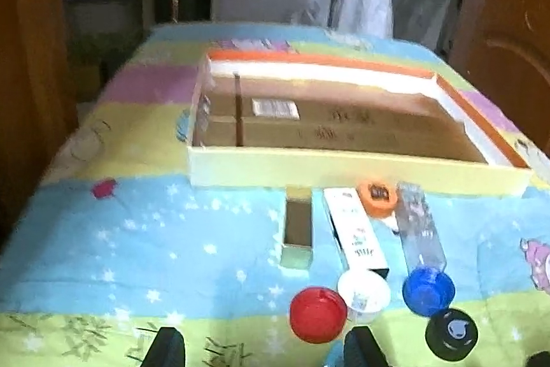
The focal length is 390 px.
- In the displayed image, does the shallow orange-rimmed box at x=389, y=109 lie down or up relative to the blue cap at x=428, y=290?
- up
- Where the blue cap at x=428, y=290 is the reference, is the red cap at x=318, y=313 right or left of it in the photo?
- left
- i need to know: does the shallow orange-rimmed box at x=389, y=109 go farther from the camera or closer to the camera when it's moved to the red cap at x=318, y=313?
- closer
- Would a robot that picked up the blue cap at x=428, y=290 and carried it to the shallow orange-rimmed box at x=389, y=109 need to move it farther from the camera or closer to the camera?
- farther
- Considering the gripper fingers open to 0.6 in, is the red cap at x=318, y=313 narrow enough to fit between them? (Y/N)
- N
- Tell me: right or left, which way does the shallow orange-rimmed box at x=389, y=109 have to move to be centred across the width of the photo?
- left
